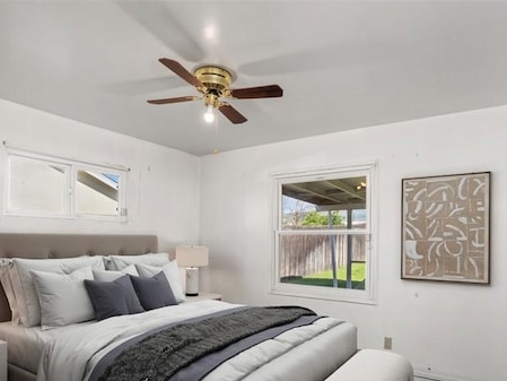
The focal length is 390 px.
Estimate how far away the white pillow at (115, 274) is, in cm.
322.1
